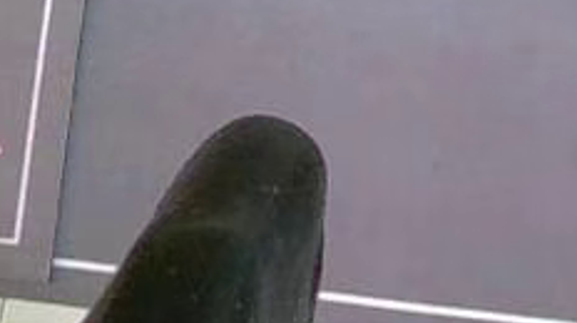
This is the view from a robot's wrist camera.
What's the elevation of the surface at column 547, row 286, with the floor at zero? 0 in
